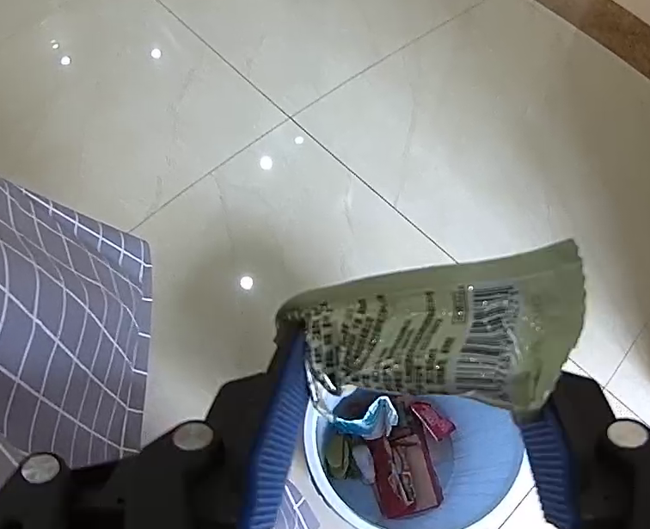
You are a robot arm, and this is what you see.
Q1. What's the range from the camera to the point at 607,3? A rough figure will do.
A1. 129 centimetres.

Q2. I want to know how far the point at 610,170 is from the camera. A rough figure will do.
A2. 100 centimetres.

Q3. How far off is the point at 168,237 from whoever took this picture? A rough figure will do.
A3. 90 centimetres.

Q4. Where along the depth axis is the point at 633,144, counting from the camera? A rough figure will do.
A4. 104 centimetres.

Q5. Farther one, the point at 20,202 or the point at 419,90?
A5. The point at 419,90.

Q6. Tell me the distance from the viewpoint to the point at 104,214. A rough figure will do.
A6. 92 centimetres.

